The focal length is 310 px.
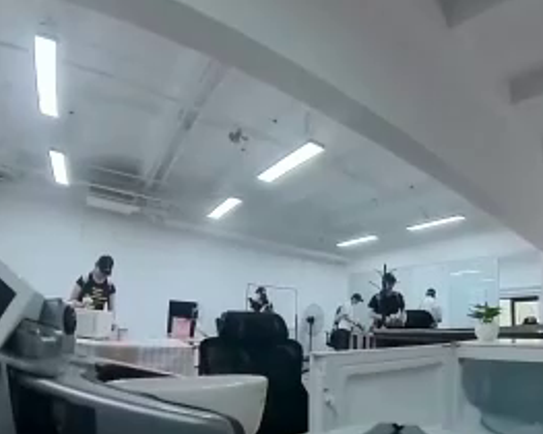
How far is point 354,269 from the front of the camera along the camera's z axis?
584.3 cm

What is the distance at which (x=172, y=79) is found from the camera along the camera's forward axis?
354.6cm

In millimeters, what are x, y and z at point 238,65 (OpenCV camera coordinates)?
(-191, -729, 1573)

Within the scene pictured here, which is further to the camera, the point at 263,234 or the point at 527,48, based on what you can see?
the point at 263,234

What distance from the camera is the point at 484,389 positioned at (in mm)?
630

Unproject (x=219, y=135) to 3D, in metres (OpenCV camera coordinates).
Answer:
(-0.709, -1.082, 4.480)

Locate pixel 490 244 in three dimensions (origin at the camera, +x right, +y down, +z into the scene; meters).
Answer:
(3.589, 0.365, 4.335)

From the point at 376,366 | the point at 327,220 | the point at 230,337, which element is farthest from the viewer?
the point at 327,220

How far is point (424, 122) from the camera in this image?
1871 millimetres

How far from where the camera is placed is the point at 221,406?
149 mm

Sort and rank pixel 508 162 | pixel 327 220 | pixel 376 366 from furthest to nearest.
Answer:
pixel 327 220 > pixel 508 162 > pixel 376 366

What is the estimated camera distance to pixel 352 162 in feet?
14.431

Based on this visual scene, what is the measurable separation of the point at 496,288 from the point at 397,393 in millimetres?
4955

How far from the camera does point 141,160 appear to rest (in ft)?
17.450

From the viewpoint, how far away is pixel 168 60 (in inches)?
129.96

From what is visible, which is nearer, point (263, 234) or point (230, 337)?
point (230, 337)

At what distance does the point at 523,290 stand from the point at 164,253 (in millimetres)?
6402

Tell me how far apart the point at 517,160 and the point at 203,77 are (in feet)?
11.270

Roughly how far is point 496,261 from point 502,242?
34.6 centimetres

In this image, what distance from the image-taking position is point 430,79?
6.615 feet

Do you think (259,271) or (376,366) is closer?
(376,366)

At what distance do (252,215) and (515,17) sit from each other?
526.3 cm

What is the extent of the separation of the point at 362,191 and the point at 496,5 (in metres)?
3.460
